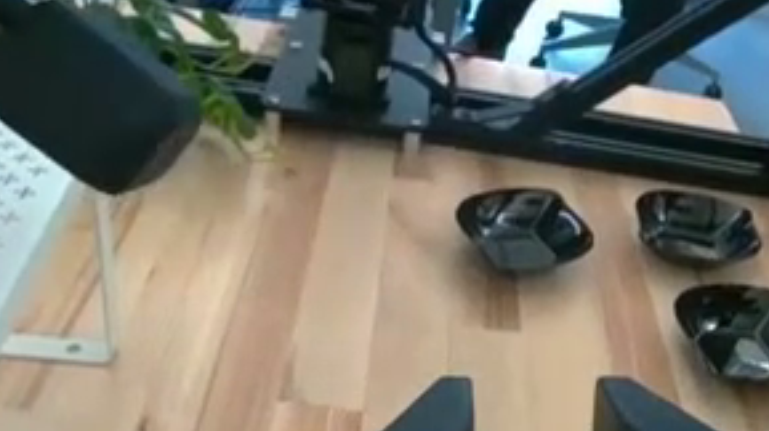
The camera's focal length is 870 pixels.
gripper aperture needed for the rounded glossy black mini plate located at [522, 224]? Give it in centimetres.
8cm
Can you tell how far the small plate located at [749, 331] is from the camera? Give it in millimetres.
511mm
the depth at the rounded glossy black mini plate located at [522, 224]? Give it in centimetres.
55cm
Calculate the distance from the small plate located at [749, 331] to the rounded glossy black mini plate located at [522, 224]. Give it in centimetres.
15cm
